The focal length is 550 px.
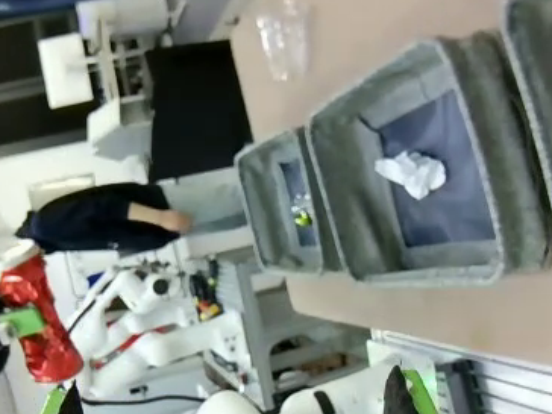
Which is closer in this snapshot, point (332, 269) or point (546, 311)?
point (546, 311)

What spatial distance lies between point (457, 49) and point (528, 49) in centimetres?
8.8

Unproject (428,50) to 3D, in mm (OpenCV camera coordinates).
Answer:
(140, -141, 479)

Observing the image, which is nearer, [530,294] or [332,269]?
[530,294]

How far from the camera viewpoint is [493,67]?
0.452m

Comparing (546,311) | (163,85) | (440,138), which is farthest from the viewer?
(163,85)

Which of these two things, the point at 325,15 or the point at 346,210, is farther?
the point at 325,15

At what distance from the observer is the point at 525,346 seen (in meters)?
0.519

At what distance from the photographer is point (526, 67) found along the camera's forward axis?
14.20 inches

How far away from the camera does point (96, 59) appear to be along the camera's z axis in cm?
454.0

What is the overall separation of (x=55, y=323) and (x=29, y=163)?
18.454 ft

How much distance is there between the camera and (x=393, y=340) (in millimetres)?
1040

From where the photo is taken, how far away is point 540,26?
36.9 centimetres

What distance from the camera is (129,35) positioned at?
15.286ft

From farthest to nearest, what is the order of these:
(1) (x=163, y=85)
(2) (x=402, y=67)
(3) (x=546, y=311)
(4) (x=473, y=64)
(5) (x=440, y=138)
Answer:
1. (1) (x=163, y=85)
2. (5) (x=440, y=138)
3. (2) (x=402, y=67)
4. (3) (x=546, y=311)
5. (4) (x=473, y=64)

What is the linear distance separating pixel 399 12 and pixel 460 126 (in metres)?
0.157

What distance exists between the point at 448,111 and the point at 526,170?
0.469 feet

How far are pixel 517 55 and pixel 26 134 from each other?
5.986 metres

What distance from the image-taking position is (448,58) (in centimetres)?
44.0

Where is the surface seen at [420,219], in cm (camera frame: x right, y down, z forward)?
(17.5, 1.3, 65.3)

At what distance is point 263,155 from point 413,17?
1.599ft

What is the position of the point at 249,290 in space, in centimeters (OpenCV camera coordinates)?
(-9.5, 30.6, 202.6)

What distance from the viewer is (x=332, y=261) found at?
771mm
